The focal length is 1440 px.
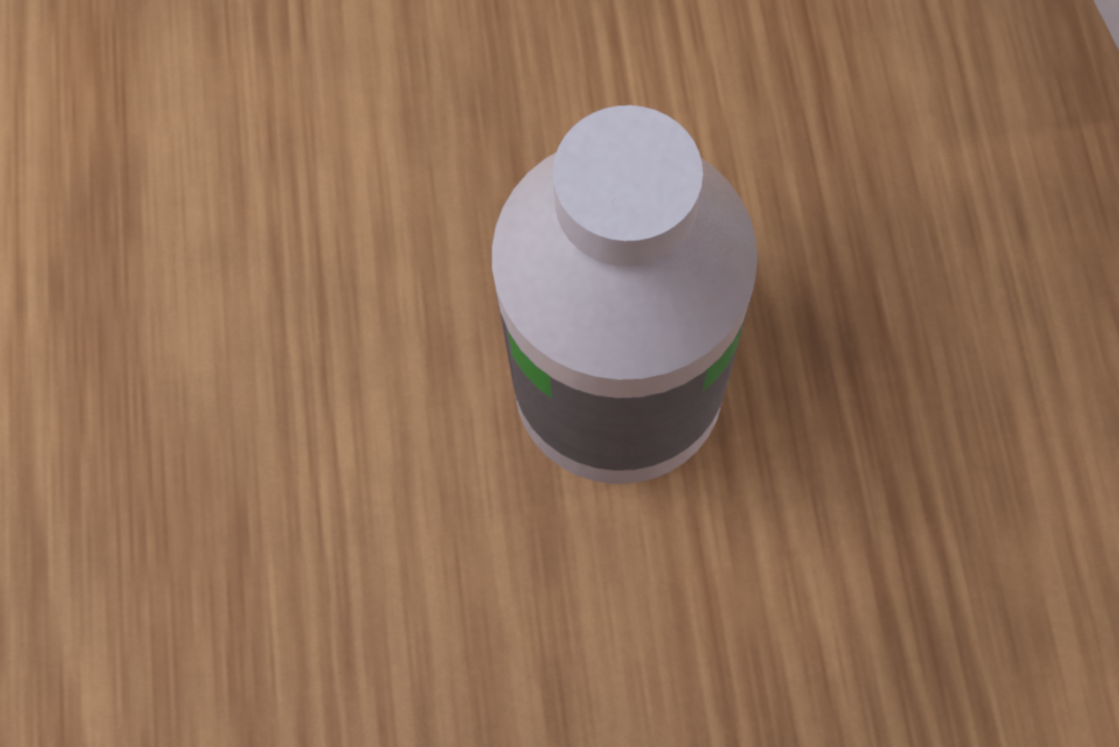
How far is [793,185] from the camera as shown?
0.435m

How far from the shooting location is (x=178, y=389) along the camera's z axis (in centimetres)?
41.9

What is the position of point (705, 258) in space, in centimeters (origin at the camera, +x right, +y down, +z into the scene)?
(3.1, -2.5, 30.8)

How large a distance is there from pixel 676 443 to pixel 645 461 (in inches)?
0.42

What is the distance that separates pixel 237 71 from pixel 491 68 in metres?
0.080

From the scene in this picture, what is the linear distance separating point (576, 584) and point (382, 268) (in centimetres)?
11.1

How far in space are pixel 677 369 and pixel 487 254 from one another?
12.6 cm

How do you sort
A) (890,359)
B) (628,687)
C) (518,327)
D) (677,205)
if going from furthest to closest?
(890,359)
(628,687)
(518,327)
(677,205)

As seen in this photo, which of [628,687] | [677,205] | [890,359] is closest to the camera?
[677,205]

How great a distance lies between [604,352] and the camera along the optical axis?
31.4 cm

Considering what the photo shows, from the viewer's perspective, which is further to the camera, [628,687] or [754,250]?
[628,687]

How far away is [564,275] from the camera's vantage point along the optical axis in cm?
30.7

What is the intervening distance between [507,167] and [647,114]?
0.494 ft

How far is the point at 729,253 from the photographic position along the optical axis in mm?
316

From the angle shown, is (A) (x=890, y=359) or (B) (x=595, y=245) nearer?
(B) (x=595, y=245)

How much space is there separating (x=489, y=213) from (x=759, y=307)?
3.36 inches

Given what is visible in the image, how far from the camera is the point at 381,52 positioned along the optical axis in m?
0.453

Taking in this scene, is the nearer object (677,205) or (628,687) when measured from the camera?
(677,205)

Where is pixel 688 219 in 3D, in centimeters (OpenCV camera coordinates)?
(2.6, -3.1, 29.0)

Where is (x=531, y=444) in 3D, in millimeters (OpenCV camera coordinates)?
(-8, 20, 411)

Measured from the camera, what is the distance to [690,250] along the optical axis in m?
0.304

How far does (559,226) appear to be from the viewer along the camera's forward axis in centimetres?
30.4

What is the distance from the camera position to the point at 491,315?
1.391ft
